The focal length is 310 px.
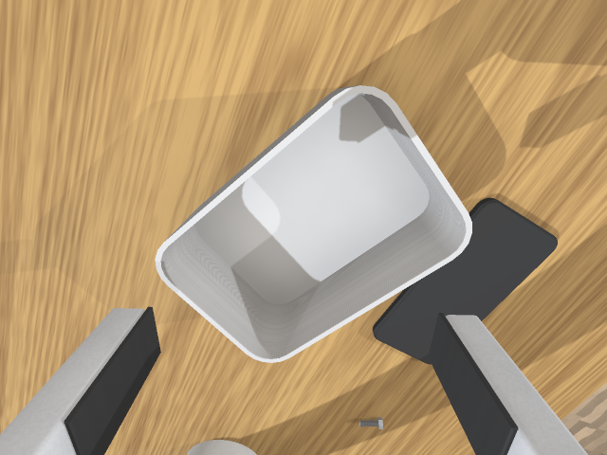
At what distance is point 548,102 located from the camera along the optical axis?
0.670 feet

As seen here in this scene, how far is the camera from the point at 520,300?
0.872ft

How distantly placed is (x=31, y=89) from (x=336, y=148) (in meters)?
0.208

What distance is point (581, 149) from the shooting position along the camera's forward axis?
0.706ft

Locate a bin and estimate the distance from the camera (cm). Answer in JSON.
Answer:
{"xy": [317, 228], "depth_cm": 24.2}

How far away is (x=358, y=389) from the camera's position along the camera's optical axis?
0.314 metres

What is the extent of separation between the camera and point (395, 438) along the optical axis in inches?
13.47

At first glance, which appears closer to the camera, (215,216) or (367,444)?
(215,216)

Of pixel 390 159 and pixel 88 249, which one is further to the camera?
pixel 88 249

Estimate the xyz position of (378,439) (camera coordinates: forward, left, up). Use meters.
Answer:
(0.344, -0.083, -0.232)

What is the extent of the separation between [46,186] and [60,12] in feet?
0.390

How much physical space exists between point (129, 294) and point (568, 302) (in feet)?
1.238

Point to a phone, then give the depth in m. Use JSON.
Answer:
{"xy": [468, 278], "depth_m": 0.249}

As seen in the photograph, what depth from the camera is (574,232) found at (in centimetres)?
24.0

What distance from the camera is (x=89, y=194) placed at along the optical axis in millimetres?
239

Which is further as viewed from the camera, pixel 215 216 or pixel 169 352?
pixel 169 352

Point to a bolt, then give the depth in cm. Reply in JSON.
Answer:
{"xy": [372, 423], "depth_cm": 32.4}

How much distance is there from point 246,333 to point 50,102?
207mm

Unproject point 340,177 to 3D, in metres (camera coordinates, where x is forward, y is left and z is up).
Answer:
(0.225, -0.027, 0.036)

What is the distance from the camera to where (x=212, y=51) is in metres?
0.198
